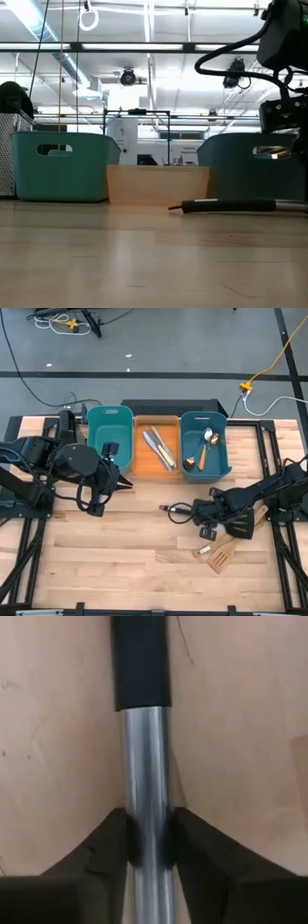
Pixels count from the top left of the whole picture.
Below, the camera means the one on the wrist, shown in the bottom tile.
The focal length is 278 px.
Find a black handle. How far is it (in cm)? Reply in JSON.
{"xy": [140, 659], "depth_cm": 8.5}
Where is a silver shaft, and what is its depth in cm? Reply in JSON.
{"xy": [145, 770], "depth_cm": 8.9}
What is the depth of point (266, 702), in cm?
9.6
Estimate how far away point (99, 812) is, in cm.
9.5
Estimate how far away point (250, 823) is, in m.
0.102
